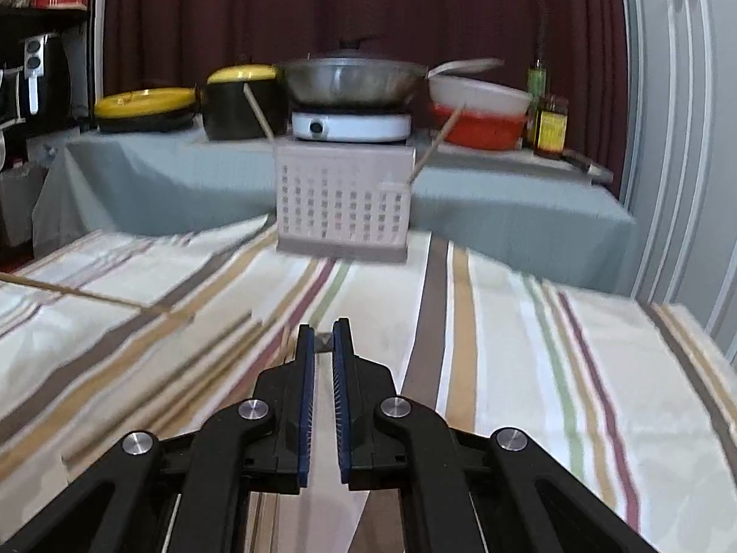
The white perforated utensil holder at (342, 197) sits 48 cm from the camera.
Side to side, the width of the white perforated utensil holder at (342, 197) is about 18 cm.
